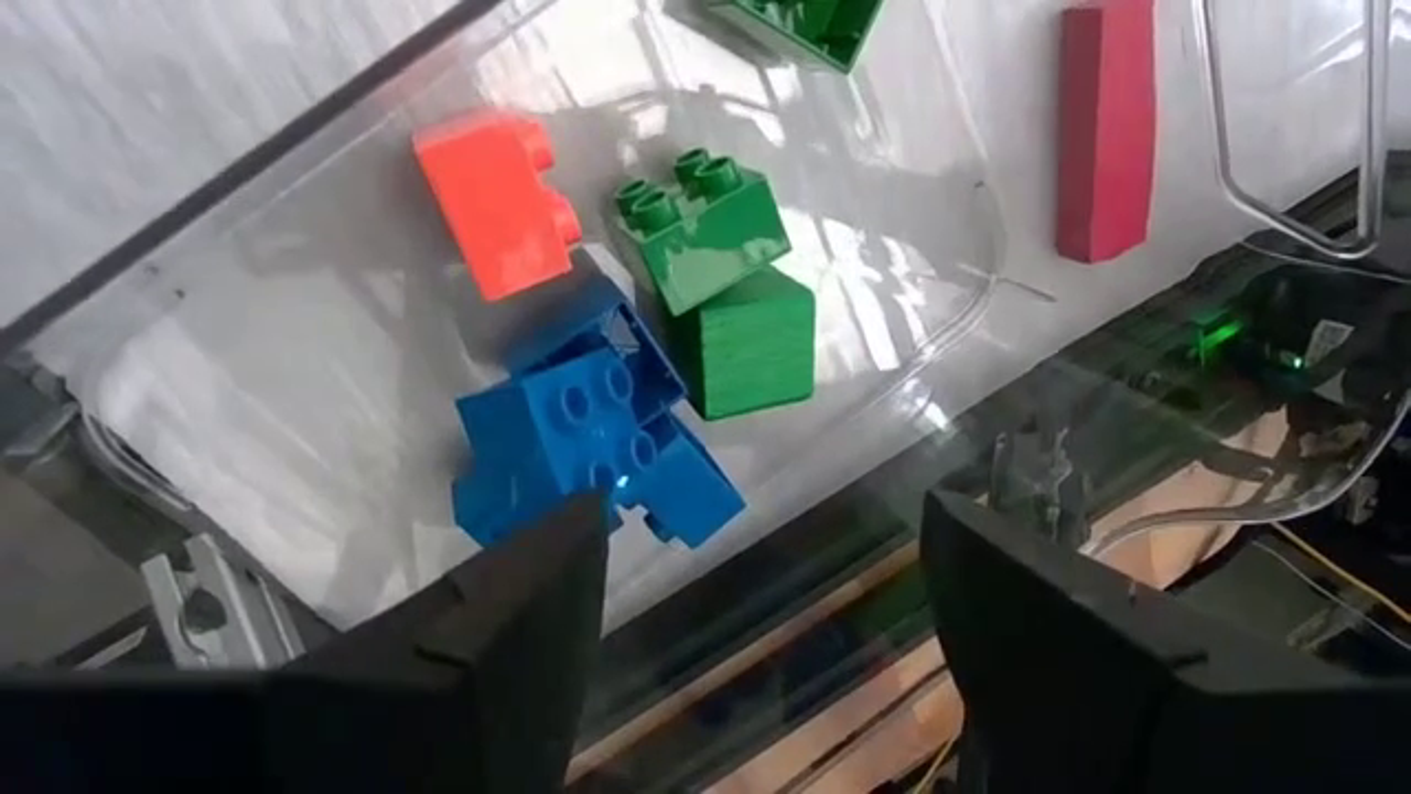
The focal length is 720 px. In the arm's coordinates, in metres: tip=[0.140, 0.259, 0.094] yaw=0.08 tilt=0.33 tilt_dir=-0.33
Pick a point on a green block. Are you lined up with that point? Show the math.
Green block: pixel (697, 223)
Where the gripper would land: (665, 344)
Error right in the image ≈ 0.008 m
Error up in the image ≈ 0.027 m
Image right, in the arm's axes = (cos(yaw), sin(yaw)) = (cos(0.08), sin(0.08)) = (0.997, 0.080)
Image up, in the arm's axes = (-sin(yaw), cos(yaw)) = (-0.080, 0.997)
Move = error right · image right + error up · image up = 0.008 · (0.997, 0.080) + 0.027 · (-0.080, 0.997) = (0.006, 0.028) m
Goal = tip + move = (0.140, 0.259) + (0.006, 0.028) = (0.146, 0.287) m
Distance to move = √(0.006² + 0.028²) = 0.029 m
Lined up (within 0.02 m)? 0.029 ≥ 0.02, so no
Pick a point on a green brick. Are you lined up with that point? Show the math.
Green brick: pixel (830, 45)
Where the gripper would land: (665, 344)
Error right in the image ≈ 0.040 m
Error up in the image ≈ 0.062 m
Image right, in the arm's axes = (cos(yaw), sin(yaw)) = (cos(0.08), sin(0.08)) = (0.997, 0.080)
Image up, in the arm's axes = (-sin(yaw), cos(yaw)) = (-0.080, 0.997)
Move = error right · image right + error up · image up = 0.040 · (0.997, 0.080) + 0.062 · (-0.080, 0.997) = (0.035, 0.065) m
Goal = tip + move = (0.140, 0.259) + (0.035, 0.065) = (0.175, 0.324) m
Distance to move = √(0.035² + 0.065²) = 0.074 m
Lined up (within 0.02 m)? 0.074 ≥ 0.02, so no
